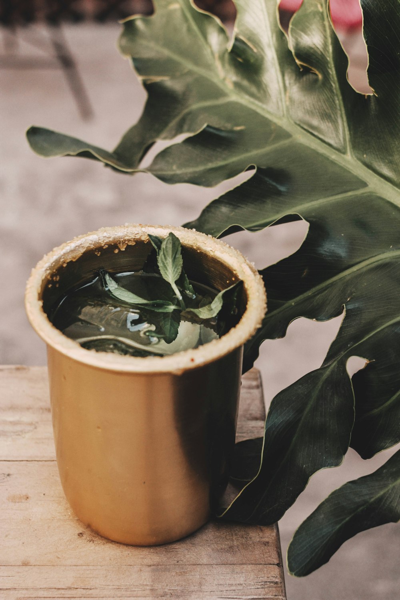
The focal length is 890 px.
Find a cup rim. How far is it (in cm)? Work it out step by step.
Pixel: (146, 362)
Opposite edges: (25, 297), (264, 303)
Size in the image = √((264 − 25)² + (303 − 297)²) = 239 px
Actual size ≈ 8.3 cm
Distance = focal length × actual size / size in the image = 890 × 8.3 / 239 = 30.9 cm
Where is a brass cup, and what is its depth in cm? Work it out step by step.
Pixel: (143, 403)
Opposite edges: (138, 225), (145, 544)
Size in the image = √((145 − 138)² + (544 − 225)²) = 319 px
Actual size ≈ 11.5 cm
Distance = focal length × actual size / size in the image = 890 × 11.5 / 319 = 32.1 cm
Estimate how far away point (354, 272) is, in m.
0.362
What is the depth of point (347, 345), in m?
0.349
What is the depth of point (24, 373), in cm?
42.0
